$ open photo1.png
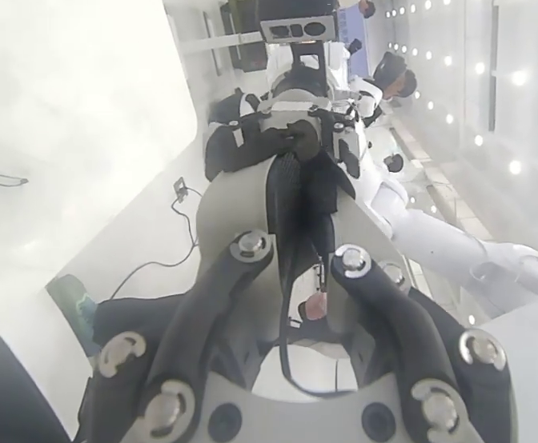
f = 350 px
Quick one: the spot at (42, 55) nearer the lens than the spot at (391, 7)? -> yes
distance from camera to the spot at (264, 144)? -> 0.133 meters
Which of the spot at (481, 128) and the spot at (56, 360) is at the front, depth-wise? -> the spot at (56, 360)
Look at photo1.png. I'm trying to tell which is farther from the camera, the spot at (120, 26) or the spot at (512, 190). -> the spot at (512, 190)
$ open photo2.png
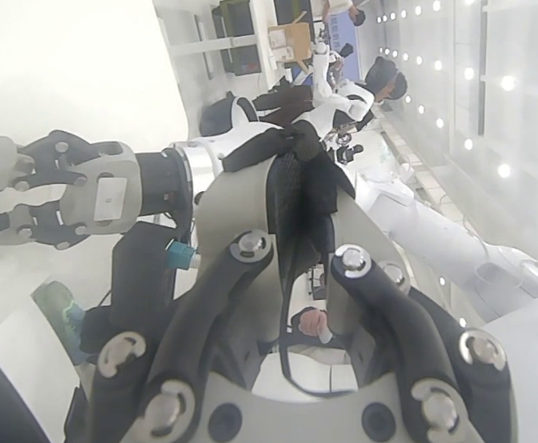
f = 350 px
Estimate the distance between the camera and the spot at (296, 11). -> 2.623 meters
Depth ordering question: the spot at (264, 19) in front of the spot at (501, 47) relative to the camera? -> yes
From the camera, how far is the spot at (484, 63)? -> 5.220 meters
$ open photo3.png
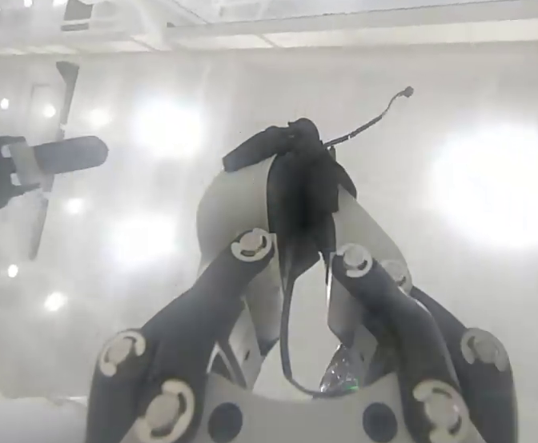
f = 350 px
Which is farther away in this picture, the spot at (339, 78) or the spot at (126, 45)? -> the spot at (126, 45)
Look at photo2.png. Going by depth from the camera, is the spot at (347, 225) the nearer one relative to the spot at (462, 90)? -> yes
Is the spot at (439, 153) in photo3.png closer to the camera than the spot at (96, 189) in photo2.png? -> no
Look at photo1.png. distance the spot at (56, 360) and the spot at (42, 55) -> 0.635 meters
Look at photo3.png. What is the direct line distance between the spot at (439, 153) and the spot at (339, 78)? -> 1.972 meters
